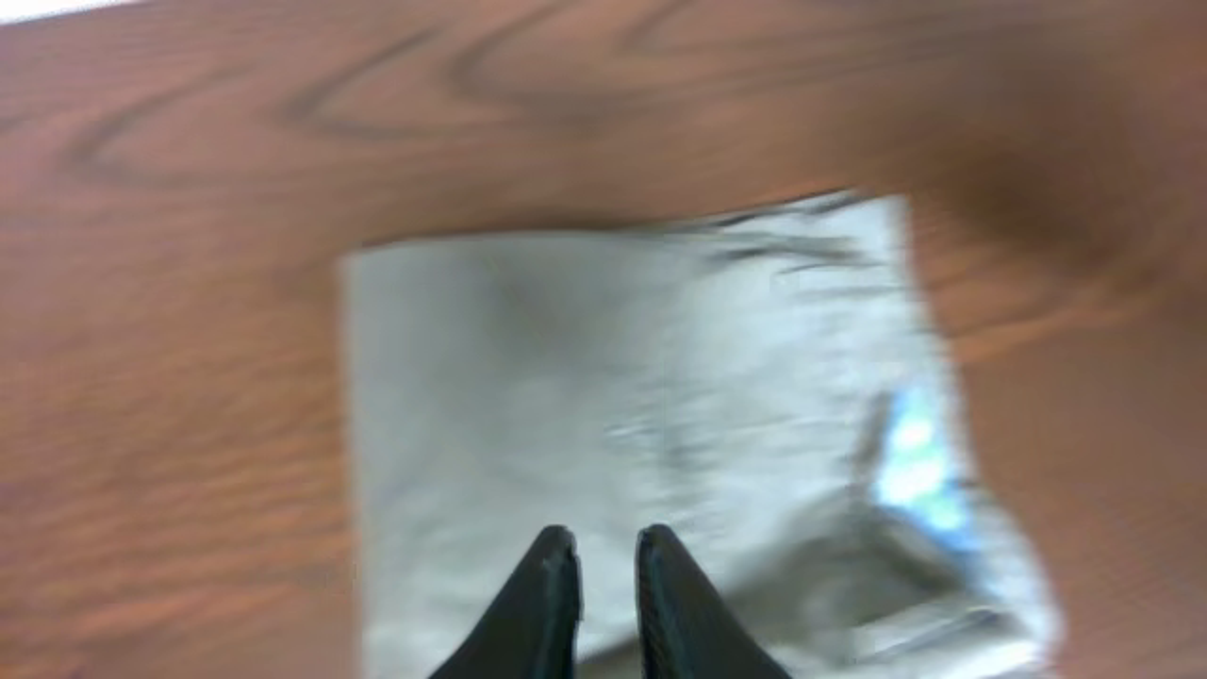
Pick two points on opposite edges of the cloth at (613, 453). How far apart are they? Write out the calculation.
Actual size ≈ 30.8 cm
Opposite edges: (356, 469), (963, 432)
Apparent size = √((963 − 356)² + (469 − 432)²) = 608 px
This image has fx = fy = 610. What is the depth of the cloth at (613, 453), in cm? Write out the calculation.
Depth = focal length × actual size / apparent size = 610 × 30.8 / 608 = 30.9 cm
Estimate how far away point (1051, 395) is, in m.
0.33
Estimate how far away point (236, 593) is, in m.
0.27
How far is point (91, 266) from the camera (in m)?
0.31
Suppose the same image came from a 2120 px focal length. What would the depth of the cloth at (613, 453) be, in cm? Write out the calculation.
Depth = focal length × actual size / apparent size = 2120 × 30.8 / 608 = 107.4 cm
